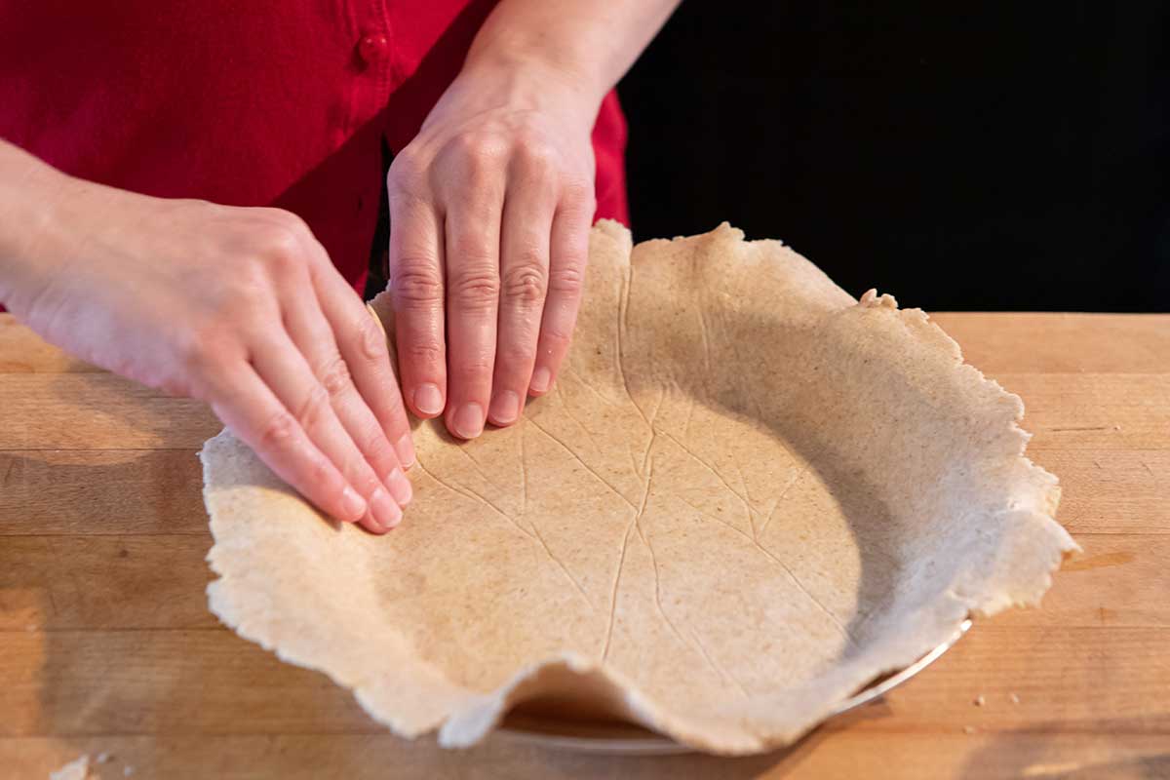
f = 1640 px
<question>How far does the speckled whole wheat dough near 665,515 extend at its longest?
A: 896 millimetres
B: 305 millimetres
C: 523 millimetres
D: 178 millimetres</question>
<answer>B</answer>
